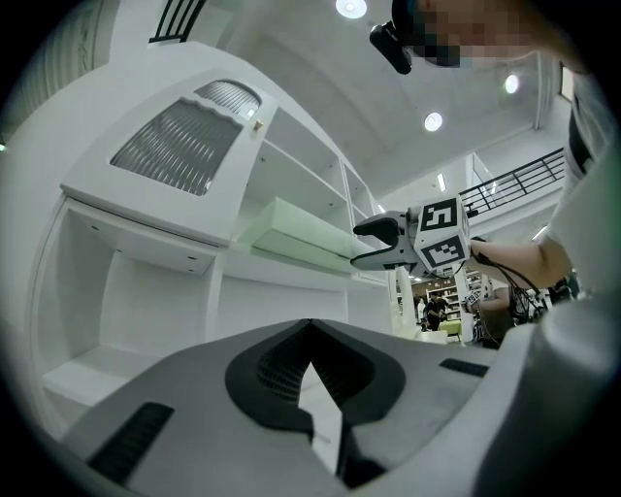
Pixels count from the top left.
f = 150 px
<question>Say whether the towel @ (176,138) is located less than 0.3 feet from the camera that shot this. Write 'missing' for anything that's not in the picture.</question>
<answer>missing</answer>
<question>Which has the larger depth value, the board @ (290,227) or the spot at pixel (244,273)? Write 'missing' for anything that's not in the picture.</question>
<answer>the spot at pixel (244,273)</answer>
